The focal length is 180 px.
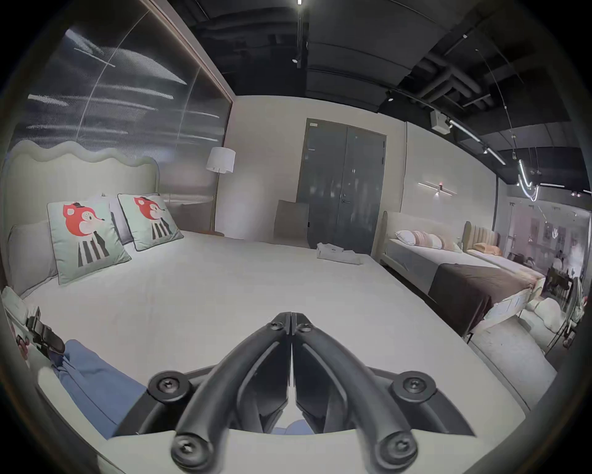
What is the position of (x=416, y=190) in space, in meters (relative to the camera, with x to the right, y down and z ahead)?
(2.258, -0.895, 2.714)

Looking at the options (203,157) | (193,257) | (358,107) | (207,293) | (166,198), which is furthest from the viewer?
(358,107)

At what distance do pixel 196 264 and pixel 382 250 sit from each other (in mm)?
2810

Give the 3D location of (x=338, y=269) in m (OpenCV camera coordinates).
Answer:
(0.235, 0.175, 0.944)

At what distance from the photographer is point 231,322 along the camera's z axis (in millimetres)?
421

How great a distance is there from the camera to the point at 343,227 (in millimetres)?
2913

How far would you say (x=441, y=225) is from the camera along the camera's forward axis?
8.680 ft

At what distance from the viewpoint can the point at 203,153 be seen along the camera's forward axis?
82.76 inches

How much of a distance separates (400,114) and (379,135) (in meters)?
0.80

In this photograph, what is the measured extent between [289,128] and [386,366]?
3.13 meters

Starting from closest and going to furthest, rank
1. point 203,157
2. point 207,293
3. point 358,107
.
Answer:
point 207,293
point 203,157
point 358,107

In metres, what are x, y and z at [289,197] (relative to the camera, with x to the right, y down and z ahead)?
(-0.108, -0.650, 2.798)

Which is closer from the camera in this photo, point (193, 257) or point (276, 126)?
point (193, 257)

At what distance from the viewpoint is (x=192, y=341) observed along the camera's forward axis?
31.7 cm

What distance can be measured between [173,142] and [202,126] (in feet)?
2.27

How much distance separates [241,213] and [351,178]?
1.93m

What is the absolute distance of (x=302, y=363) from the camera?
0.251 ft

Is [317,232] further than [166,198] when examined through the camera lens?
Yes

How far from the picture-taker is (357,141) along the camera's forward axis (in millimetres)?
2612

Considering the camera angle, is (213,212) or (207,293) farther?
(213,212)

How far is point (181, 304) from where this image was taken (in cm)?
43.7

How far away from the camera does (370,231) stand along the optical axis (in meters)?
2.93

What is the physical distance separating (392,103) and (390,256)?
2.94 metres
